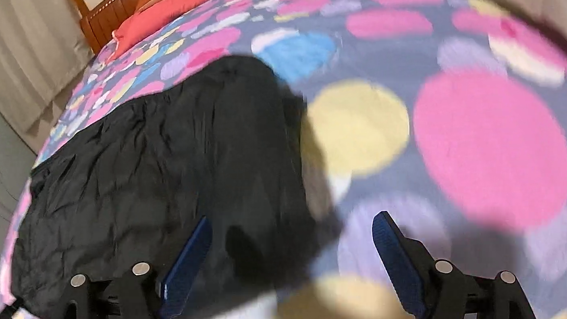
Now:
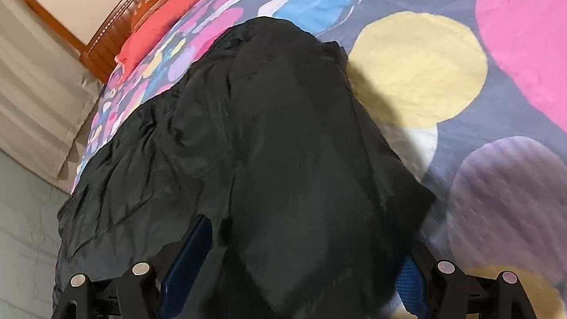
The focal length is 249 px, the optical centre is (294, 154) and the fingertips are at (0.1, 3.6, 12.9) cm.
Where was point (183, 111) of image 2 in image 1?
[173, 121]
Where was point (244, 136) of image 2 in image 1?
[216, 156]
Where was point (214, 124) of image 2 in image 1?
[196, 140]
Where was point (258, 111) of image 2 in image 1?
[229, 141]
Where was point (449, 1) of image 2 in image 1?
[402, 80]
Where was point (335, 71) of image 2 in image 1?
[280, 126]
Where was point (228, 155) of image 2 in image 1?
[202, 166]
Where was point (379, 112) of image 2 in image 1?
[312, 157]
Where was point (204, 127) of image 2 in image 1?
[188, 139]
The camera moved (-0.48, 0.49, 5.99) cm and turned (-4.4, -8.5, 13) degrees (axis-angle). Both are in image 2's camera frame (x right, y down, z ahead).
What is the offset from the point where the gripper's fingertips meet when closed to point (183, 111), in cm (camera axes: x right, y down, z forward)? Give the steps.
In image 1: (173, 121)
Lens distortion: too large to triangulate
Depth ~ 19.3 cm
Right of the camera ~ -9.4 cm
Down from the camera ~ -3.6 cm
From the fingertips = (right, down, depth) - fingertips = (-9.4, -3.6, 19.3) - (0.1, 3.6, 12.9) = (-9.5, -7.2, 6.4) cm
Is that point where the fingertips would close? no
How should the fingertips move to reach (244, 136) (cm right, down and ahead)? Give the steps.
In image 1: (216, 156)
Lens distortion: too large to triangulate
Depth ~ 14.4 cm
Right of the camera = (x - centre x) * depth / focal length = (244 - 294) * 14.4 / 249 = -2.9 cm
Down from the camera = (y - centre y) * depth / focal length = (136 - 154) * 14.4 / 249 = -1.0 cm
From the fingertips = (right, down, depth) - fingertips = (-2.9, -1.0, 14.4) - (0.1, 3.6, 12.9) = (-3.0, -4.6, 1.5) cm
Is that point where the fingertips would close? no
